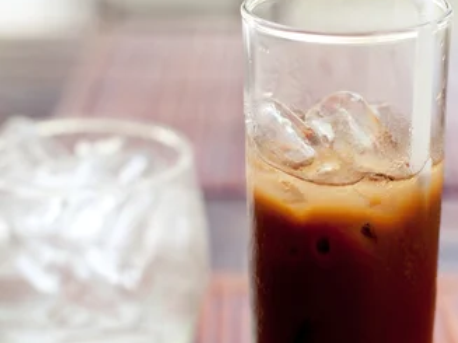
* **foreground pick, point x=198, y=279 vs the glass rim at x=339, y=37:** the glass rim at x=339, y=37
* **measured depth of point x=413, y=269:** 47.2 centimeters
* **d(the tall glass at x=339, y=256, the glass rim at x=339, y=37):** 6.5 centimeters
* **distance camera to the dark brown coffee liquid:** 47.2 centimeters
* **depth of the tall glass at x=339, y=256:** 46.4 centimeters
